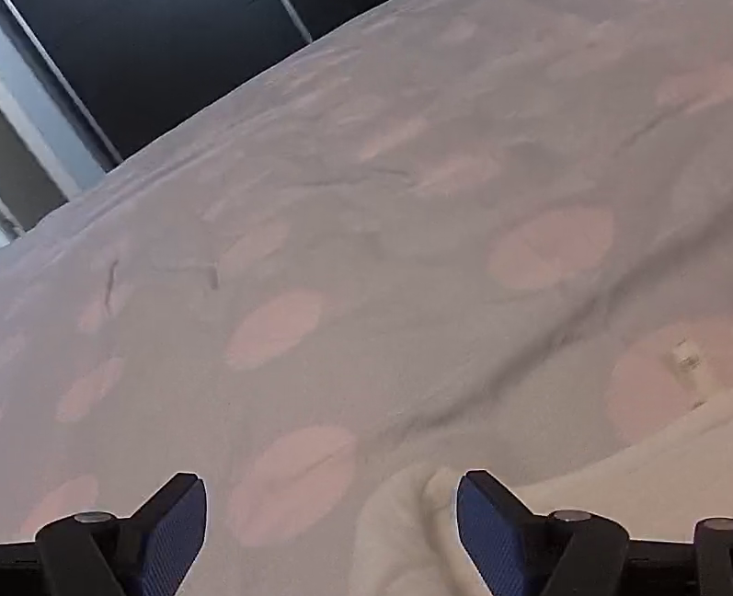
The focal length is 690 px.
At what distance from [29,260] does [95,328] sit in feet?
1.679

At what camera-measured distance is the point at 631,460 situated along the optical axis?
0.721 feet

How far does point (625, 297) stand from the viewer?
287 mm

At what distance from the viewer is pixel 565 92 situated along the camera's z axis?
489 millimetres

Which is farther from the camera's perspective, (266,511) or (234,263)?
(234,263)

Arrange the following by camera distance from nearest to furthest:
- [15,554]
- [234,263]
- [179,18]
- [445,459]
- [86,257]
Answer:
1. [15,554]
2. [445,459]
3. [234,263]
4. [86,257]
5. [179,18]

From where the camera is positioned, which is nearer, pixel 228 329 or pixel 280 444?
pixel 280 444

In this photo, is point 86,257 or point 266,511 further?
point 86,257

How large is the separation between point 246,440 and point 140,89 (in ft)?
6.292

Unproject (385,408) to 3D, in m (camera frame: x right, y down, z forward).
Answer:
(0.009, 0.050, 0.307)

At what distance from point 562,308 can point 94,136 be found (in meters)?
2.040

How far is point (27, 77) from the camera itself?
1.851 meters

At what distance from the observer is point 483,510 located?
11.4cm

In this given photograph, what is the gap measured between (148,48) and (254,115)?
125.7cm

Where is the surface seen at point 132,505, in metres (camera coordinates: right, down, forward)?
(-0.124, 0.110, 0.339)

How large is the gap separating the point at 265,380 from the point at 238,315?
9.0 centimetres

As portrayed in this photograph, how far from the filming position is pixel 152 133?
6.749 ft

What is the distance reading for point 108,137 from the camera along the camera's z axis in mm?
2040

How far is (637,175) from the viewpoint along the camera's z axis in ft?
1.172

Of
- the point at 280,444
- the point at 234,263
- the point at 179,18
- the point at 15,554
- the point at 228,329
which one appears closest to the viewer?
the point at 15,554

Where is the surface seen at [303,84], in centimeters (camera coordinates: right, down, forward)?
(-8.7, -30.2, 93.4)

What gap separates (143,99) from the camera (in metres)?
2.009

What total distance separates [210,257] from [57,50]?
5.742 ft
